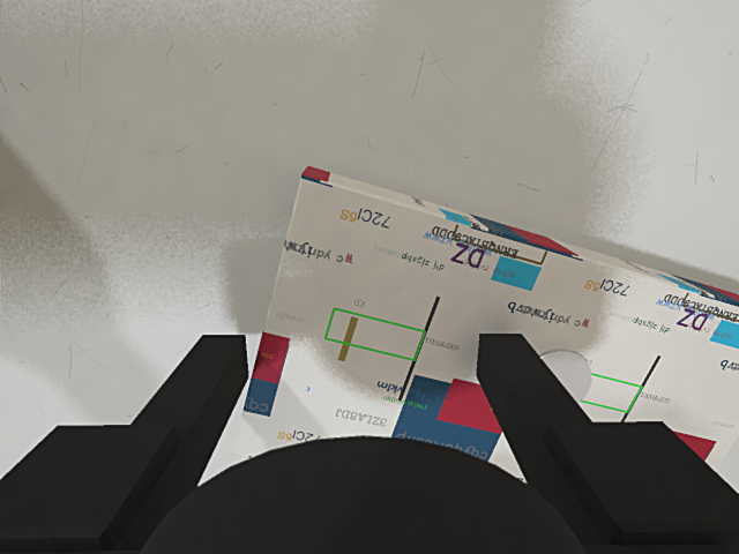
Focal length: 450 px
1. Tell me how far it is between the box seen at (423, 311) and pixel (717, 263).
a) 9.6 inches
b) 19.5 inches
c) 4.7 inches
c)
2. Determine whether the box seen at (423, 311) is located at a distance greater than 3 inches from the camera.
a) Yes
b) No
a)
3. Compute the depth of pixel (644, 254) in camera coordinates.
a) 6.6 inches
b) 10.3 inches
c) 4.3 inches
a)
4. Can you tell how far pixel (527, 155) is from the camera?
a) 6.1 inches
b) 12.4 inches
a)
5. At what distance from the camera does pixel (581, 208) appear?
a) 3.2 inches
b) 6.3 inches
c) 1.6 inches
b)
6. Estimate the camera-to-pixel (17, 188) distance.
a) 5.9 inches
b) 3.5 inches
a)
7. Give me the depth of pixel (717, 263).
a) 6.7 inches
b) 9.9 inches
a)
